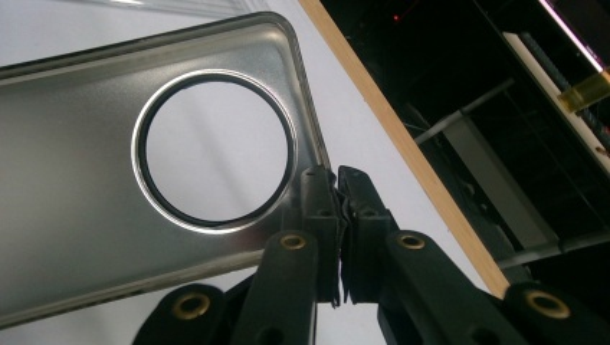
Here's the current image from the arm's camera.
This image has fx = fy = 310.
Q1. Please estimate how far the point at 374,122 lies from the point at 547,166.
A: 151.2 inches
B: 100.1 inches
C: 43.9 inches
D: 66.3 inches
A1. D

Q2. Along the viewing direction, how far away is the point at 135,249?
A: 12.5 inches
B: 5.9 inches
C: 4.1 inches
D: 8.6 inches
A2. C

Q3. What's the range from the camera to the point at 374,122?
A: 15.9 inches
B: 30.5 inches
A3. A

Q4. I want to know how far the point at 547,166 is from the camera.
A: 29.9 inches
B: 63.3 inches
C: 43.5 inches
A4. B

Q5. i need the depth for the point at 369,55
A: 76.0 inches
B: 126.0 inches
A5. A

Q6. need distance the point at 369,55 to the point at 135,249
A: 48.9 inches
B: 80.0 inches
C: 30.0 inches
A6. B

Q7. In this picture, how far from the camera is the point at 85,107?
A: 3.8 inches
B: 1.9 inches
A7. A

